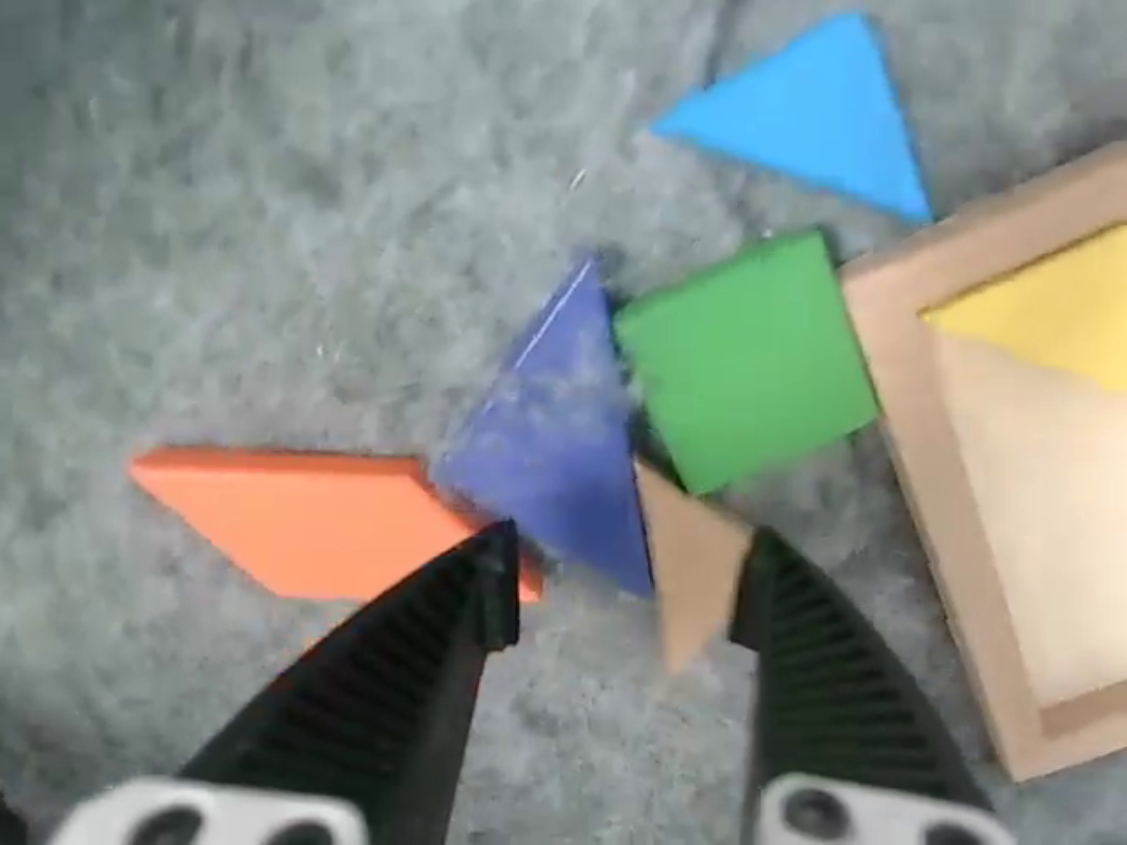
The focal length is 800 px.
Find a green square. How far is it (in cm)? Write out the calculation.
Pixel: (745, 356)
Edges: (646, 406), (849, 321)
Size in pixels = √((849 - 646)² + (406 - 321)²) = 220 px
Physical size ≈ 3.5 cm
Depth = focal length × physical size / size in pixels = 800 × 3.5 / 220 = 12.7 cm
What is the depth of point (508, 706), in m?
0.17
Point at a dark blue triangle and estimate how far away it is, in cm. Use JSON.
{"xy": [541, 456], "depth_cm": 13.7}
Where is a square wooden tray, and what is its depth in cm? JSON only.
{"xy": [1043, 734], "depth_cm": 16.8}
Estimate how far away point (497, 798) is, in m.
0.18
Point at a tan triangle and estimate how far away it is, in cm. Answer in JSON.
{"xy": [698, 544], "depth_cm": 14.9}
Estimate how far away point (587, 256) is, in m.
0.13
